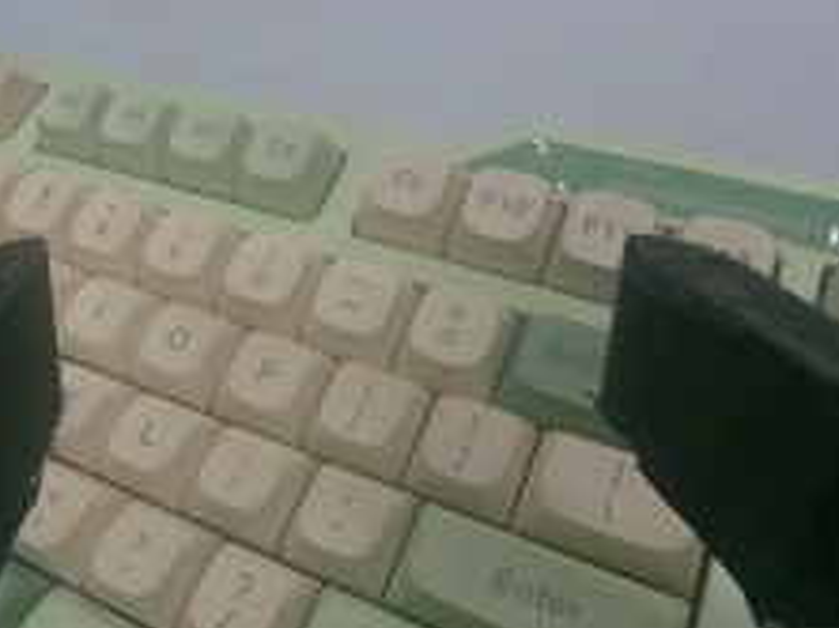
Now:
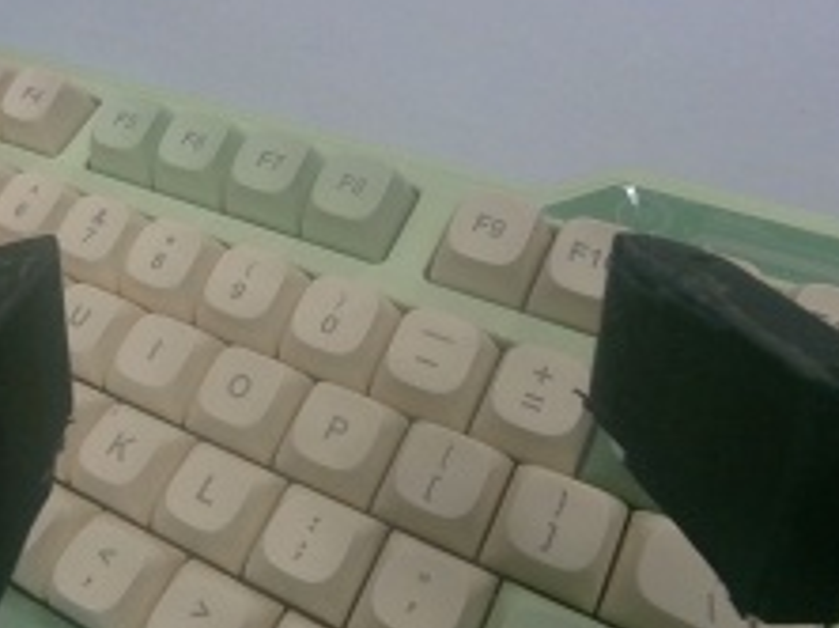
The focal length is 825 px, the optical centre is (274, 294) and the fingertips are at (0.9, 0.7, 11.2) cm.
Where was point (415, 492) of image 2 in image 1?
[340, 425]
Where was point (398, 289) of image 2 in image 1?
[326, 244]
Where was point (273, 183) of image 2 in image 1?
[208, 152]
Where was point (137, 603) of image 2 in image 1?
[83, 538]
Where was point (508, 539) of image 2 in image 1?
[425, 462]
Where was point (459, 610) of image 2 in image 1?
[379, 527]
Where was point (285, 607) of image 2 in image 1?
[222, 536]
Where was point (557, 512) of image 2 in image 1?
[469, 435]
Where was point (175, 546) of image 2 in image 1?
[119, 488]
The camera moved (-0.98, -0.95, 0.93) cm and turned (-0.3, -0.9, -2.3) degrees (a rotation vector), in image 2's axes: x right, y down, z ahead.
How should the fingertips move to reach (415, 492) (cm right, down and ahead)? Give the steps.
Match in image 1: (340, 425)
Lens distortion: small
Without the rotation = (340, 425) rotated by (0.3, 0.9, 2.3) degrees = (348, 424)
Shift in y = 424 − 492 = -68 px
Pixels from centre = 424 − 294 = 130 px
Depth = (focal length × move down − pixels from centre × move ahead) ÷ shift = (825 × (-0.95) − 130 × 0.93) ÷ (-68) = (-783.75 − 120.9) ÷ (-68) = -904.65 ÷ (-68) = 13.3 cm
Right of the camera = (x − centre x) × depth ÷ focal length = (415 − 274) × 13.3 ÷ 825 = 2.3 cm
Down from the camera = (y − centre y) × depth ÷ focal length = (492 − 294) × 13.3 ÷ 825 = 3.2 cm
Offset = (right, down, depth) − fingertips = (2.3, 3.2, 13.3) − (0.9, 0.7, 11.2) = (1.4, 2.5, 2.1) cm
If I closed now, would that point be between the fingertips? no
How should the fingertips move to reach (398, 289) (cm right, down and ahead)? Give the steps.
Match in image 1: (326, 244)
Lens distortion: small
Without the rotation = (326, 244) rotated by (0.3, 0.9, 2.3) degrees = (341, 242)
Shift in x = 341 − 398 = -57 px
Pixels from centre = 341 − 274 = 67 px
Depth = (focal length × move right − pixels from centre × move ahead) ÷ shift = (825 × (-0.98) − 67 × 0.93) ÷ (-57) = (-808.5 − 62.31) ÷ (-57) = -870.81 ÷ (-57) = 15.3 cm
Right of the camera = (x − centre x) × depth ÷ focal length = (398 − 274) × 15.3 ÷ 825 = 2.3 cm
Down from the camera = (y − centre y) × depth ÷ focal length = (289 − 294) × 15.3 ÷ 825 = -0.1 cm
Offset = (right, down, depth) − fingertips = (2.3, -0.1, 15.3) − (0.9, 0.7, 11.2) = (1.4, -0.8, 4.1) cm
If I closed now, would that point be between the fingertips? no
